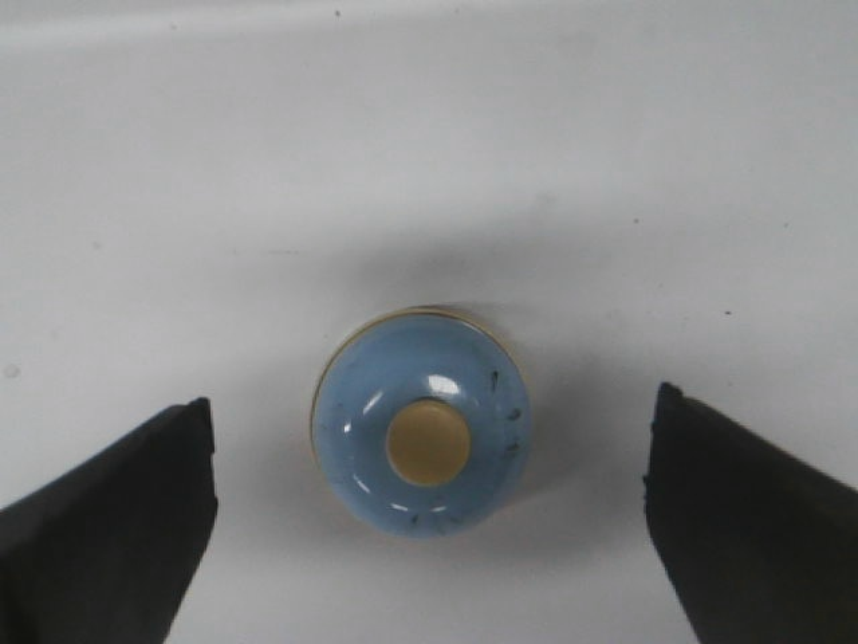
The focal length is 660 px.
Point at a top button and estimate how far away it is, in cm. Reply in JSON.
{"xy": [426, 444], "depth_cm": 15.5}
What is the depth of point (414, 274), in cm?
20.1
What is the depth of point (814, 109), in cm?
21.1
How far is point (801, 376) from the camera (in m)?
0.204
